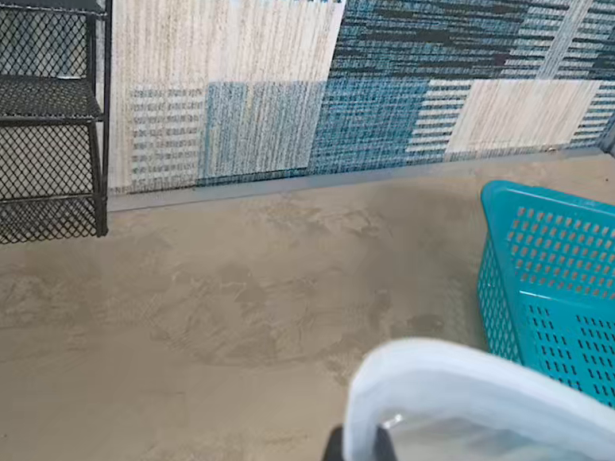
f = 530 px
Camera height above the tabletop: 39.1 centimeters.
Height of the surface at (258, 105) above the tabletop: 7.5 centimeters.
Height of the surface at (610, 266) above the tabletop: 5.2 centimeters.
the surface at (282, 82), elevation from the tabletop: 10.3 centimeters.
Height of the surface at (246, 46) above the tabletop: 14.0 centimeters.
